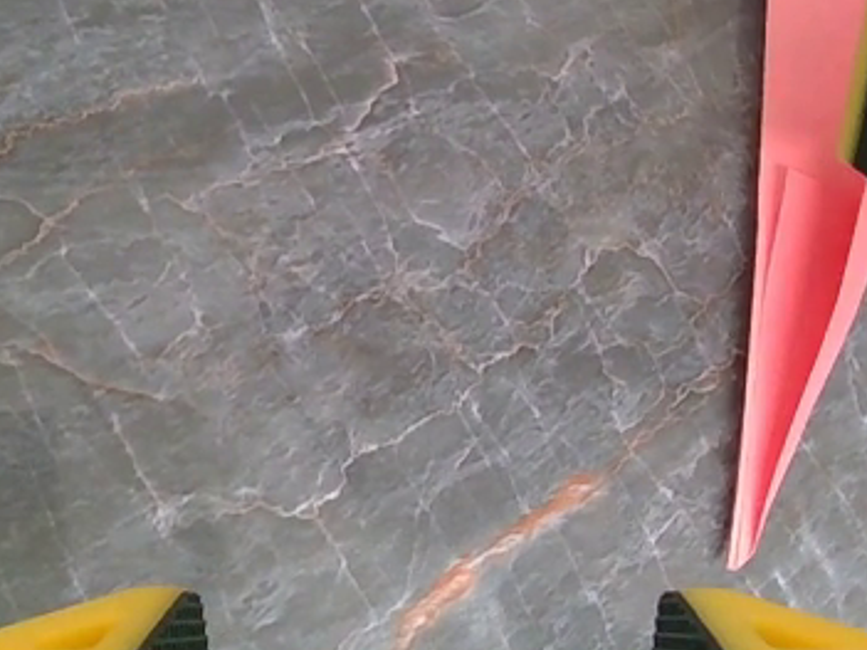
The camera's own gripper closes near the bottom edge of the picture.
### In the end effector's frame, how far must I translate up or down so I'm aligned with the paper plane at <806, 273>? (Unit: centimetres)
Go 3.1 centimetres down.

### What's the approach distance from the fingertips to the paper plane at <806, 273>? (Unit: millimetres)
The paper plane at <806, 273>: 146 millimetres.

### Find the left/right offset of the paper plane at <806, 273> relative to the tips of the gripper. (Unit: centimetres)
Best guess: 9.2 centimetres right.

